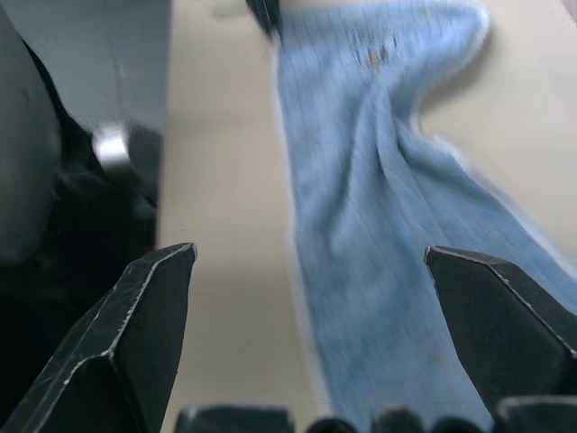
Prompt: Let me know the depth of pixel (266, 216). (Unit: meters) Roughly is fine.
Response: 0.25 meters.

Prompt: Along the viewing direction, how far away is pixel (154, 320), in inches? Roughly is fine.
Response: 3 inches.

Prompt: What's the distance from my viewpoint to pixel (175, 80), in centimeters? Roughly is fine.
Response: 32 centimeters.

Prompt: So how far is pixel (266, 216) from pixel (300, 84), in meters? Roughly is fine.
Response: 0.12 meters.

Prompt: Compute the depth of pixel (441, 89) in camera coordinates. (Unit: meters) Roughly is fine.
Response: 0.29 meters.

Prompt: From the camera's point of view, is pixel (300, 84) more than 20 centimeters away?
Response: Yep.

